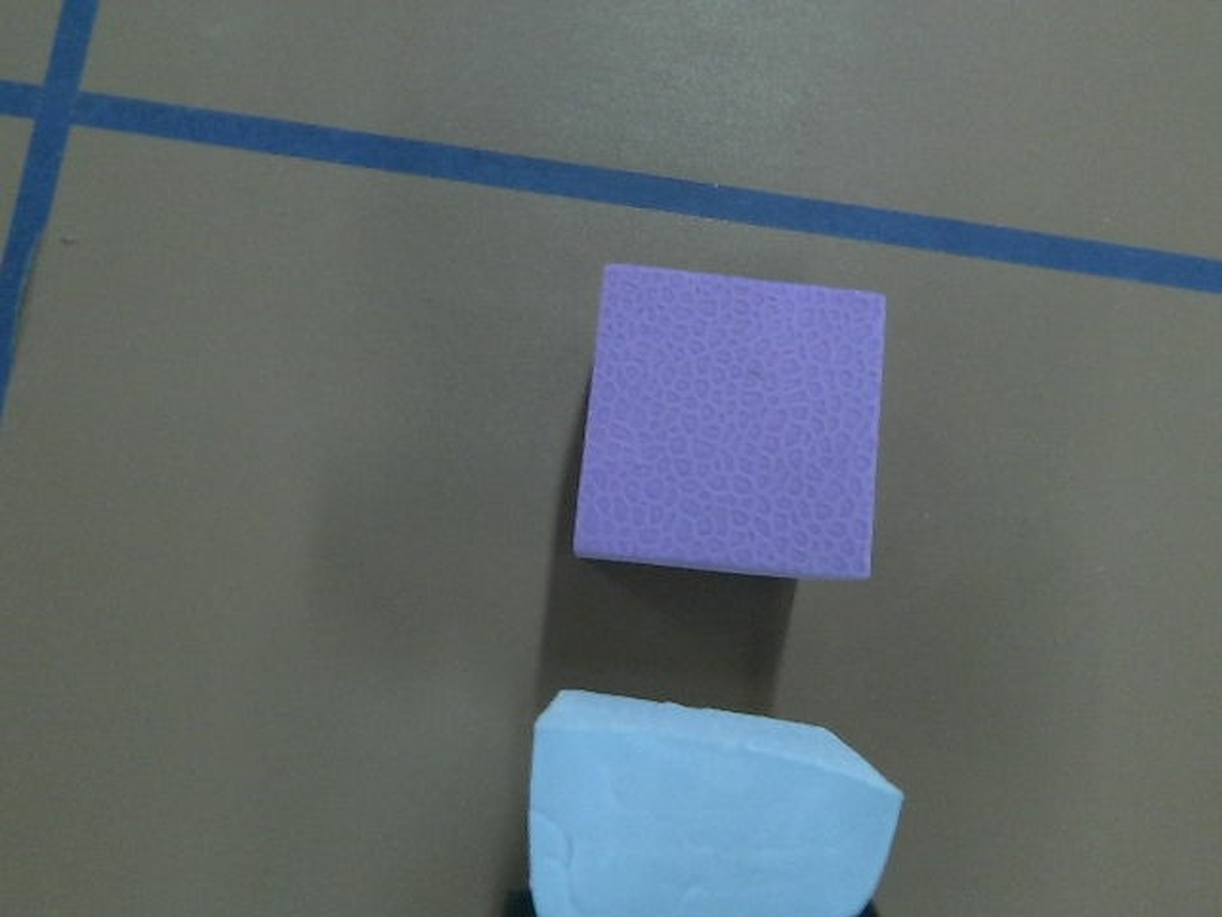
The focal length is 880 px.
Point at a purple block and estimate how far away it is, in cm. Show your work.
Pixel: (732, 425)
Edges: (720, 570), (749, 279)
Apparent size = √((749 - 720)² + (570 - 279)²) = 292 px
True size ≈ 6.2 cm
Distance = focal length × true size / apparent size = 880 × 6.2 / 292 = 18.7 cm
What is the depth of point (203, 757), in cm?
23.0
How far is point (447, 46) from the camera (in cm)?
25.5
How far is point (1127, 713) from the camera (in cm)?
24.0
